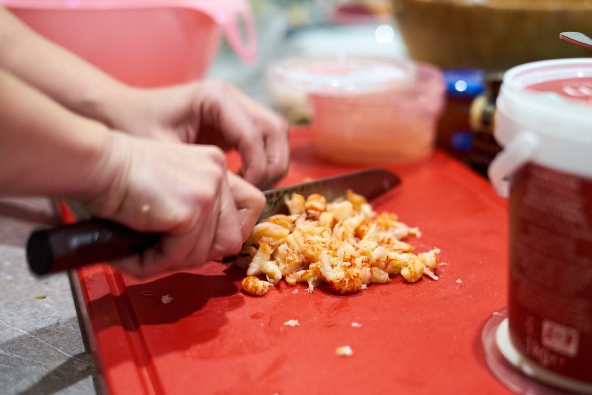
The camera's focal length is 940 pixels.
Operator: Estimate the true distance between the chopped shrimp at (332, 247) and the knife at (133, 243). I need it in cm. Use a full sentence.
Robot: A string stretched from the chopped shrimp at (332, 247) to the knife at (133, 243) would measure 16.8 cm.
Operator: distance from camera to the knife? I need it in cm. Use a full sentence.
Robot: The z-distance from the camera to the knife is 63.6 cm.
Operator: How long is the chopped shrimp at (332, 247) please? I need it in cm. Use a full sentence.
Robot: The length of the chopped shrimp at (332, 247) is about 15.4 cm.
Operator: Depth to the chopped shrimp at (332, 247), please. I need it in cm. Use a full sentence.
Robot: The chopped shrimp at (332, 247) is at a depth of 73.2 cm.
